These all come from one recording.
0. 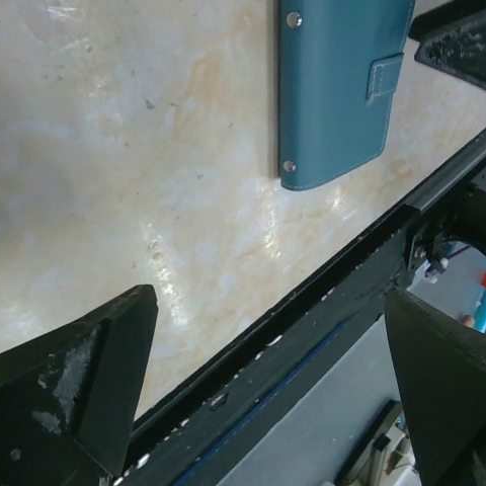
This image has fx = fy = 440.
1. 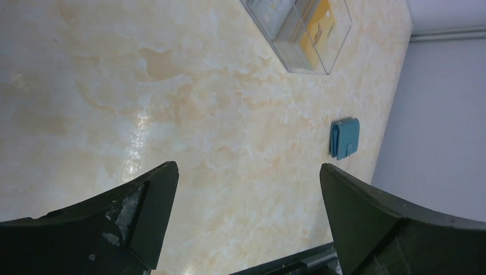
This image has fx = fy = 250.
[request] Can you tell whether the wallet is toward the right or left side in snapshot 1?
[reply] Right.
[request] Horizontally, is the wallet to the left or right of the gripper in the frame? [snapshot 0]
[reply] Right.
